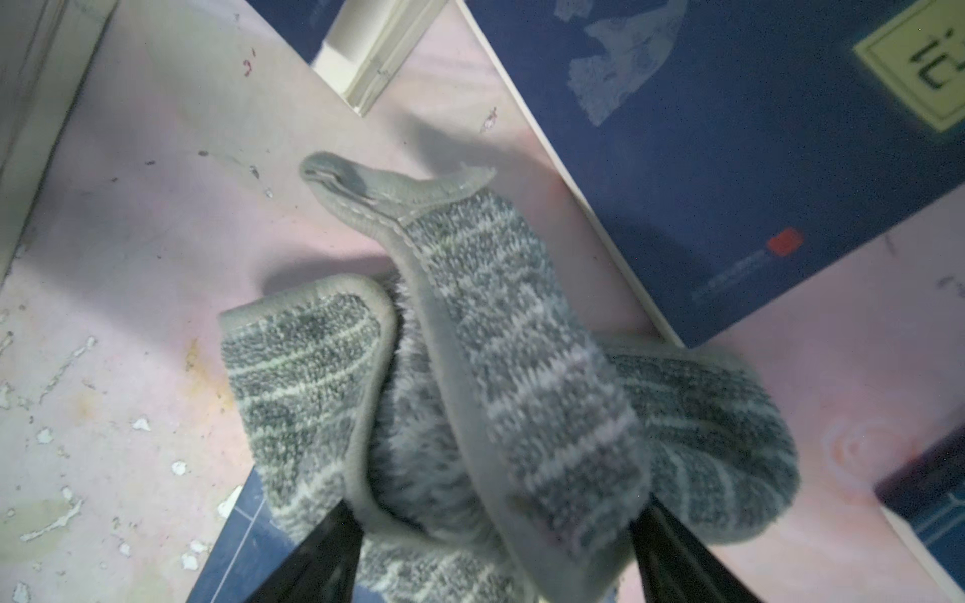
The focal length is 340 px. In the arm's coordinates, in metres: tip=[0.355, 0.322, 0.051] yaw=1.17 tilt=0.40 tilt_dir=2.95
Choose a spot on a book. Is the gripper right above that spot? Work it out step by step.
Book: pixel (749, 134)
Spot straight below the gripper: (491, 439)
Error right in the image ~ 0.078 m
Error up in the image ~ 0.099 m
Image right, in the arm's axes = (cos(yaw), sin(yaw)) = (cos(1.17), sin(1.17)) = (0.390, 0.921)
Image up, in the arm's axes = (-sin(yaw), cos(yaw)) = (-0.921, 0.390)
Move = error right * image right + error up * image up = 0.078 * (0.390, 0.921) + 0.099 * (-0.921, 0.390) = (-0.061, 0.110) m
New position = tip + move = (0.355, 0.322) + (-0.061, 0.110) = (0.294, 0.432) m
Distance to move = sqrt((-0.061)**2 + 0.110**2) = 0.126 m
Lined up (within 0.02 m)? 0.126 >= 0.02, so no
